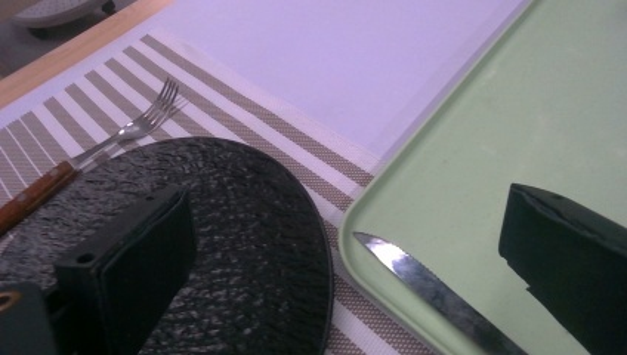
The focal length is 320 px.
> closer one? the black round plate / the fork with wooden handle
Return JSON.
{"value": "black round plate"}
